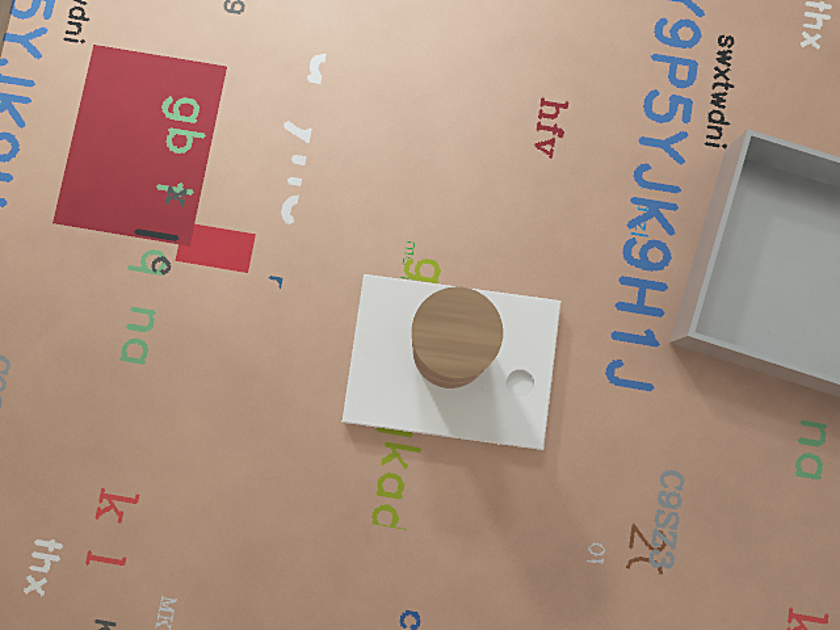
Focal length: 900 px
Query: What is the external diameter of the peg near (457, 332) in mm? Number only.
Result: 27
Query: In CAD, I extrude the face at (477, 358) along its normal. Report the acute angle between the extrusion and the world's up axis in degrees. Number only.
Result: 0
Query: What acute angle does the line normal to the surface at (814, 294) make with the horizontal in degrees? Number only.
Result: 90
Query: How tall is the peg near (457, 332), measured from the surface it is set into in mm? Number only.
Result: 59
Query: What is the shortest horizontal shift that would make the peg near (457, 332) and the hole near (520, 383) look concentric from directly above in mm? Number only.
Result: 27
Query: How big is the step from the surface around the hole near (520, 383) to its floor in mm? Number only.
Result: 3
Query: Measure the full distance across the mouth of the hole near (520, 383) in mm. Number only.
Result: 10
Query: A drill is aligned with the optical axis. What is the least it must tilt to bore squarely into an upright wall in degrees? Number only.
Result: 82
